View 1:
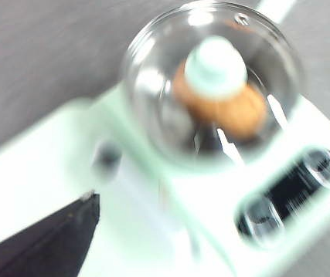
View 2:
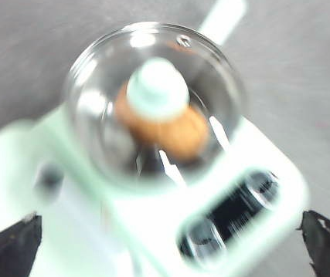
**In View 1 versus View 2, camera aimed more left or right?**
Left.

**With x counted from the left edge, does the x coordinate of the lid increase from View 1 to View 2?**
No.

